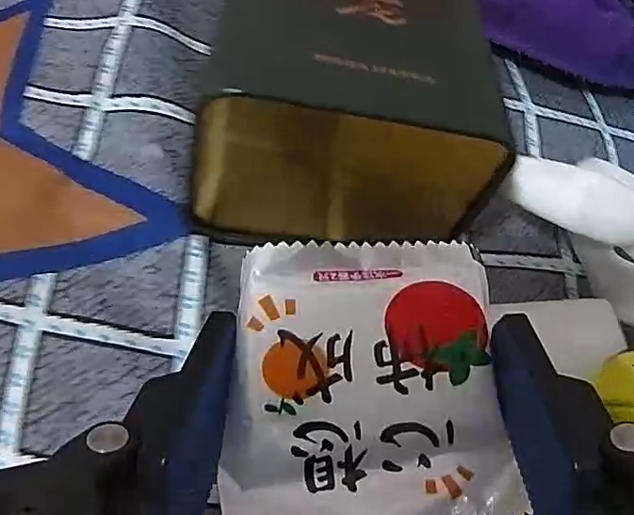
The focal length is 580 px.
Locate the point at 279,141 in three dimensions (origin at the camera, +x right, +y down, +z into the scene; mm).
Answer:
(-9, -27, 134)

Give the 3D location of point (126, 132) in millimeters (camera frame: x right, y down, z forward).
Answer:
(-63, -39, 179)

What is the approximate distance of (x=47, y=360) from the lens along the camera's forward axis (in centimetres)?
14.0

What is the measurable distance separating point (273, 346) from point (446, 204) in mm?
71

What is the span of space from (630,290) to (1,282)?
194mm

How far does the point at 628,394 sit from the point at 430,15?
0.112 m

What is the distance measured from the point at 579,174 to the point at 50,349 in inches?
6.62

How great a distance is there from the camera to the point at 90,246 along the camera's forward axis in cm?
15.9

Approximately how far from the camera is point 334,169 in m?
0.143

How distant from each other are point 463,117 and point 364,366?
0.210 feet

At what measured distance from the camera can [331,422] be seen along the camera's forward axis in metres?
0.103

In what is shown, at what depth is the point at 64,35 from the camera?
192mm

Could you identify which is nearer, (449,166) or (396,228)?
(449,166)

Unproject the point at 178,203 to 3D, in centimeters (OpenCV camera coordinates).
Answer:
(-4.2, -1.6, 17.2)

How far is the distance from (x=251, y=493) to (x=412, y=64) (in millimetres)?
104

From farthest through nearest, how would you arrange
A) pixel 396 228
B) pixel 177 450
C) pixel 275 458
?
1. pixel 396 228
2. pixel 275 458
3. pixel 177 450

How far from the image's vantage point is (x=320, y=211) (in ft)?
0.527

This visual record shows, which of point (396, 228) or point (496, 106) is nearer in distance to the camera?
point (496, 106)

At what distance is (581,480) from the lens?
0.069 meters

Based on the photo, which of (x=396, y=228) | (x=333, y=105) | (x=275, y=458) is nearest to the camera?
(x=275, y=458)

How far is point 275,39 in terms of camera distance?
130 mm

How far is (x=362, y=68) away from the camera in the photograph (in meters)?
0.131
